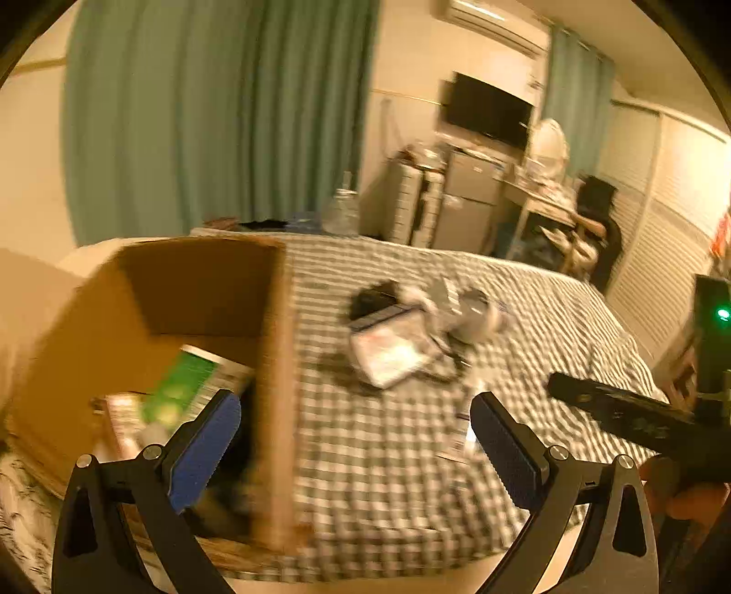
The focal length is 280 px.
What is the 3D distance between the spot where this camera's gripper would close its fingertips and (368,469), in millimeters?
164

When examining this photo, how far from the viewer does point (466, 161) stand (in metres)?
1.459

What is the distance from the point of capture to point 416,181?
1.516 meters

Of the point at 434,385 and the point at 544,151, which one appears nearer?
the point at 434,385

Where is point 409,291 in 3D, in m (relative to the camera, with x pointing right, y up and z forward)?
(0.081, 0.030, 0.407)

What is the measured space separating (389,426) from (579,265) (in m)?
1.629

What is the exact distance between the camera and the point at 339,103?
155.6cm

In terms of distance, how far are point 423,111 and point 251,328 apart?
196.2 centimetres

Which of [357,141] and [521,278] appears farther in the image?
[357,141]

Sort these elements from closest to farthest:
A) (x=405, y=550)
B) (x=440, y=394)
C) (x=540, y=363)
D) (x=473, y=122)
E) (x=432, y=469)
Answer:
(x=405, y=550), (x=432, y=469), (x=440, y=394), (x=540, y=363), (x=473, y=122)

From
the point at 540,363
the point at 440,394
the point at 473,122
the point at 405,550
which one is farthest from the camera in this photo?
the point at 473,122

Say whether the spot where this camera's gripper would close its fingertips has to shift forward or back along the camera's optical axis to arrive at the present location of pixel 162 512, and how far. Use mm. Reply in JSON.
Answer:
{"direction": "back", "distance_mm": 89}

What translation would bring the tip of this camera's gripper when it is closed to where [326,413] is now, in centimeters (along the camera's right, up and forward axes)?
(-3.0, -7.5, 15.9)

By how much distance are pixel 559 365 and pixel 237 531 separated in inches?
19.80

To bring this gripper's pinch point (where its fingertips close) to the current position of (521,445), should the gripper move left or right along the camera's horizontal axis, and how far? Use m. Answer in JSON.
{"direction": "right", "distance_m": 0.051}

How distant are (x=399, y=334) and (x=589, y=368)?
14.64 inches

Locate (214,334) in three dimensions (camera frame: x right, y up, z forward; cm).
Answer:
(-18.6, -3.0, 34.3)

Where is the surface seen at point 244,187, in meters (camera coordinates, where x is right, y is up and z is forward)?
(-0.817, 0.925, 1.828)

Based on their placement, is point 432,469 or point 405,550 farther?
point 432,469

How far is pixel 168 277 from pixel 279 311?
0.605ft

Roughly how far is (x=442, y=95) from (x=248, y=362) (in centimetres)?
208.5

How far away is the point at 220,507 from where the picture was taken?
0.184 meters

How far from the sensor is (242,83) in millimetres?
1331

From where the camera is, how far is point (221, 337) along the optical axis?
0.344m

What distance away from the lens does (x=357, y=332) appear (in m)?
0.320

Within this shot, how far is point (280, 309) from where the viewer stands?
0.699 feet

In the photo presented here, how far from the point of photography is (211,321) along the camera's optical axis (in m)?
0.330
